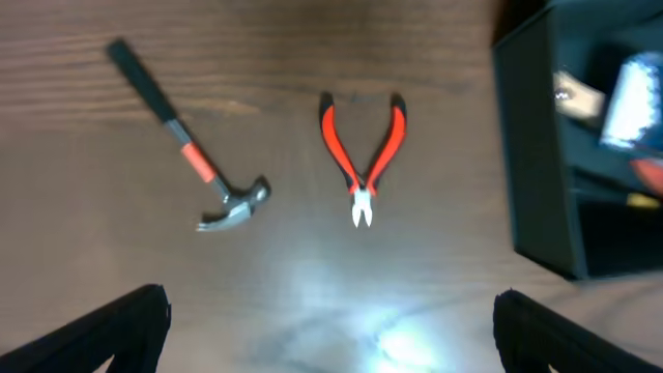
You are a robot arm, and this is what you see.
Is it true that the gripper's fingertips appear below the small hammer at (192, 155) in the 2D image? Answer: yes
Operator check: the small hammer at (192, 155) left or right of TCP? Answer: left
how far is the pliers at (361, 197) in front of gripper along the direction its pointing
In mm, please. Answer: 183
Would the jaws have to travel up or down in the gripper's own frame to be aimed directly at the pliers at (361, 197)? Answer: down
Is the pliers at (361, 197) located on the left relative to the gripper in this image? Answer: no
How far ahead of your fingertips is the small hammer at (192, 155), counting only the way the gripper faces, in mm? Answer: 192
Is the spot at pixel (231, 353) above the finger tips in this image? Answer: no
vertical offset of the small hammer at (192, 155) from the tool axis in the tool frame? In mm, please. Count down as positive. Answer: 28
